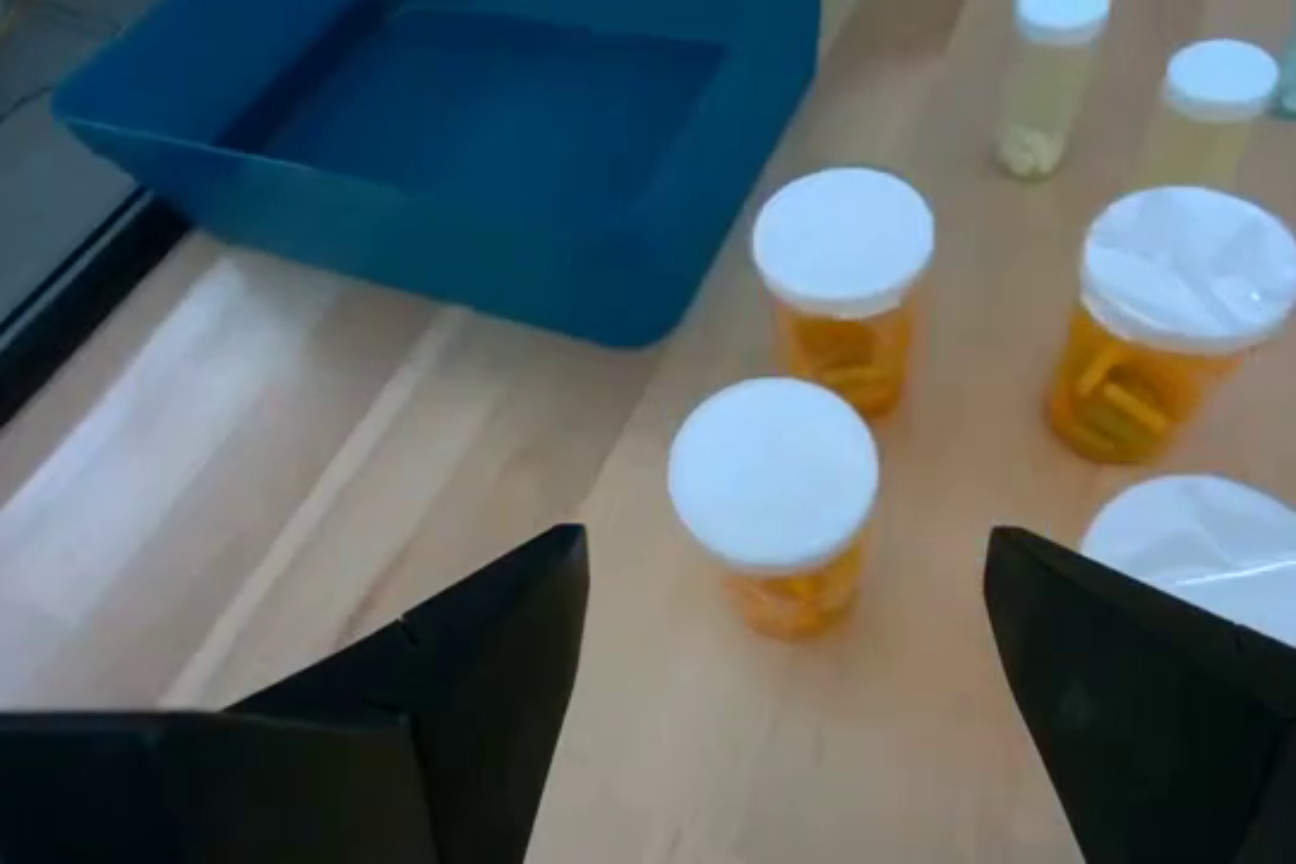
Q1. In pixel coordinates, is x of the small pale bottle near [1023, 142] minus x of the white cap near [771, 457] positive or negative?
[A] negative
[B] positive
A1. [B] positive

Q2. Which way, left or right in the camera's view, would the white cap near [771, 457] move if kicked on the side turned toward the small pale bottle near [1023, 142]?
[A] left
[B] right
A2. [A] left

